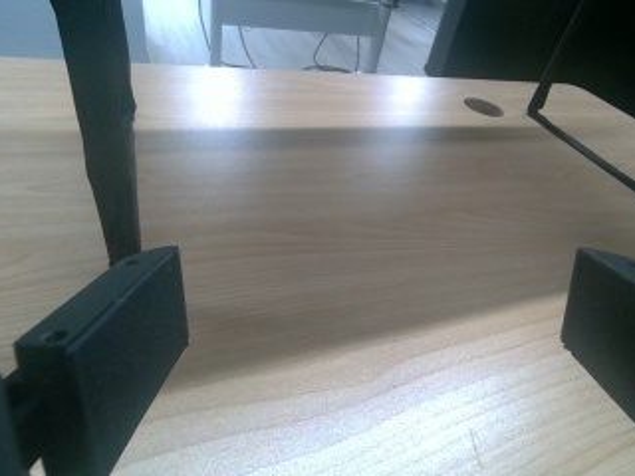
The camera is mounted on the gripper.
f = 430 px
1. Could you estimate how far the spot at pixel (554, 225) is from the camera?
12.7 in.
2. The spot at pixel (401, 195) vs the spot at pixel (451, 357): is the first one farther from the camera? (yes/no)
Yes.
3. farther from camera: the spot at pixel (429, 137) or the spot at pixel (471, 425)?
The spot at pixel (429, 137).
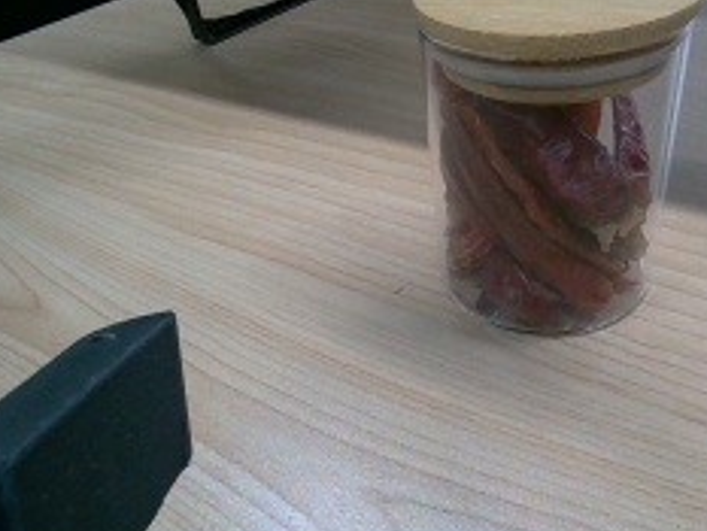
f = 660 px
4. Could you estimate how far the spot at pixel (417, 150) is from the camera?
11.1 in.
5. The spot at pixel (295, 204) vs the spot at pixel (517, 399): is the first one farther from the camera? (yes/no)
Yes.
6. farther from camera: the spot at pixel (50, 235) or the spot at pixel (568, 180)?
The spot at pixel (50, 235).
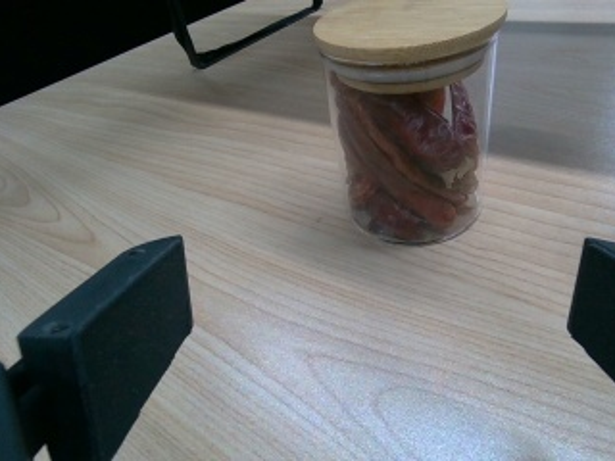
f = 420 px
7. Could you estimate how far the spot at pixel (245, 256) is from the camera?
7.6 in.
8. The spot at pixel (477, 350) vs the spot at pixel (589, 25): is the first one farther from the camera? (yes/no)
No.
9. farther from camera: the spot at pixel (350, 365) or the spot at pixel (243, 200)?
The spot at pixel (243, 200).
